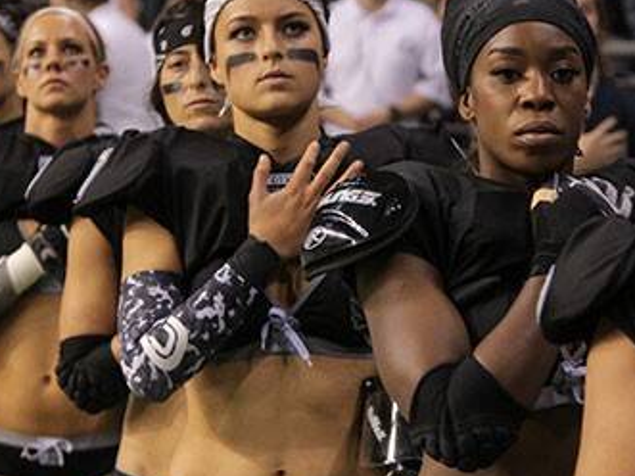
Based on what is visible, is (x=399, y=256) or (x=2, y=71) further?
(x=2, y=71)

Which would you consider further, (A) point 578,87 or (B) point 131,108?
(B) point 131,108

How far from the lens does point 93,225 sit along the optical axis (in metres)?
5.33

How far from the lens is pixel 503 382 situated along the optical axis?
385cm

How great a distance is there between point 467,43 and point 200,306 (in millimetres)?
722

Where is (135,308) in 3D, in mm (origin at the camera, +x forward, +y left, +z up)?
(4763, 346, -133)

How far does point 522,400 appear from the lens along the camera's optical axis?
3872 millimetres

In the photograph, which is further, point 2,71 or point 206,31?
point 2,71

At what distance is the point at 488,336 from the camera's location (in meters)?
3.92

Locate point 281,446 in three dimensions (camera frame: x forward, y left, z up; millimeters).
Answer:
(4759, 69, -395)

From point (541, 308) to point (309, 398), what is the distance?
1485 millimetres

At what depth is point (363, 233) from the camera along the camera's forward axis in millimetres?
4038

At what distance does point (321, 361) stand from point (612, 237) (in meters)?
1.53

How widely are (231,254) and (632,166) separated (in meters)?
0.97

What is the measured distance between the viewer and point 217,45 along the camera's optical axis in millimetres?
5059

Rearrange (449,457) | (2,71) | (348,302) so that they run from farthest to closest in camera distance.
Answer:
1. (2,71)
2. (348,302)
3. (449,457)

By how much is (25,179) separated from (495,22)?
7.51 ft

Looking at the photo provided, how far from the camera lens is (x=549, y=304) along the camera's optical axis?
3294mm

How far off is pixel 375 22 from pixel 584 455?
7384 millimetres

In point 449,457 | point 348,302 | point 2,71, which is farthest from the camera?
point 2,71

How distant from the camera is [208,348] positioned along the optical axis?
4.61 m

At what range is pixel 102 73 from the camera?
6376mm

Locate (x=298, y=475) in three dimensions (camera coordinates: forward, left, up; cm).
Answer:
(475, 4, -45)
